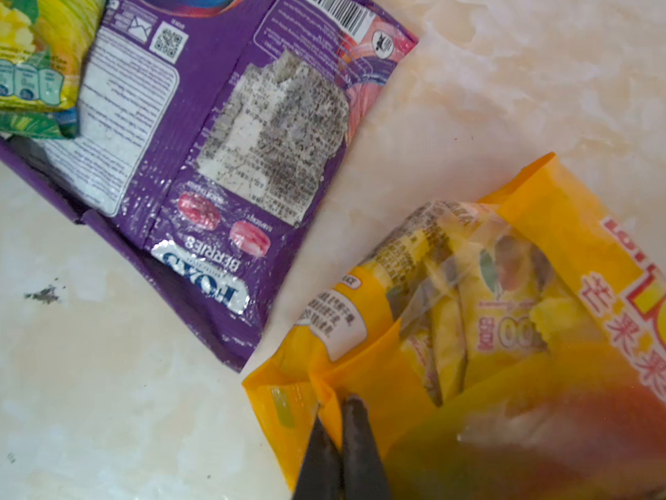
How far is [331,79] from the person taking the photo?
0.473 feet

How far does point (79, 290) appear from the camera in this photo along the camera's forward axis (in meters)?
0.15

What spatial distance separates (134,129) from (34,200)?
0.213ft

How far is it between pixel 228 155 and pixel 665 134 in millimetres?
234

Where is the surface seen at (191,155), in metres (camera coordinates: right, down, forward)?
(-0.056, -0.036, 0.137)

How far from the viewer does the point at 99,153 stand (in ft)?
0.44

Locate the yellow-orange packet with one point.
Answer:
(572, 352)

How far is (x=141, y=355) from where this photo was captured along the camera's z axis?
155 millimetres

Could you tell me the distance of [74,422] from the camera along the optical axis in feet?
0.50

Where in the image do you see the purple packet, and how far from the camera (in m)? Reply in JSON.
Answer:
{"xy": [228, 100], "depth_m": 0.136}

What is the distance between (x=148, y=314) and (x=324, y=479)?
0.12m

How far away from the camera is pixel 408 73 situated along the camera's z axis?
0.18 m

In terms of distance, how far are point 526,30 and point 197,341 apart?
229 millimetres

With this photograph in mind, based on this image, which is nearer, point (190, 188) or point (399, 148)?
point (190, 188)

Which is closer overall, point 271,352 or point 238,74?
point 238,74

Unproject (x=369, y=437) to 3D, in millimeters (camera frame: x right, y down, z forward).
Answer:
(8, 38, 80)

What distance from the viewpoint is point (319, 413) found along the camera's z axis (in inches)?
3.51

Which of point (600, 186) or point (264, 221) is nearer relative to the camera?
point (264, 221)

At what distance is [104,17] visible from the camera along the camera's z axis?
0.14m
